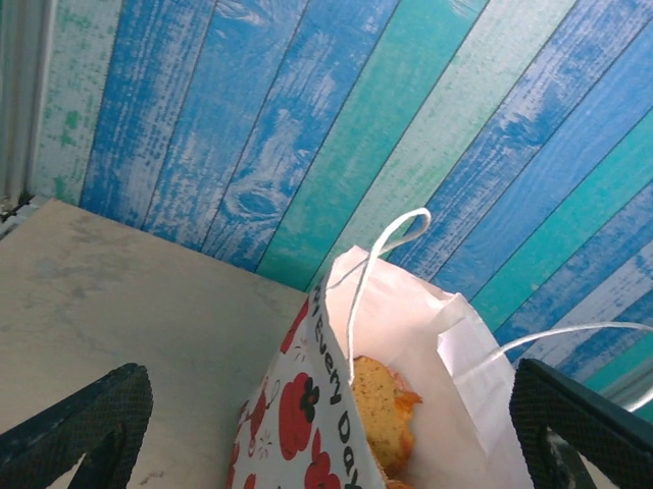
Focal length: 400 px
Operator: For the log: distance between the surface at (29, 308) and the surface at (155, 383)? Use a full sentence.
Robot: The surface at (29, 308) and the surface at (155, 383) are 6.4 in apart.
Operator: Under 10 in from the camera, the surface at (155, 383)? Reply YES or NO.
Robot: NO.
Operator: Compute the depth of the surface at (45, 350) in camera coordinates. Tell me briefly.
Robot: The depth at the surface at (45, 350) is 16.0 in.
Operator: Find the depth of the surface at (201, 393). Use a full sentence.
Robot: From the look of it, the surface at (201, 393) is 17.9 in from the camera.
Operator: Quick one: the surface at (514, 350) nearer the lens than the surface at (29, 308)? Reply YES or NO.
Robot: NO.
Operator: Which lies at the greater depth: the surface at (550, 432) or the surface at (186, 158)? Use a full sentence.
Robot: For the surface at (550, 432) versus the surface at (186, 158), the deeper object is the surface at (186, 158).
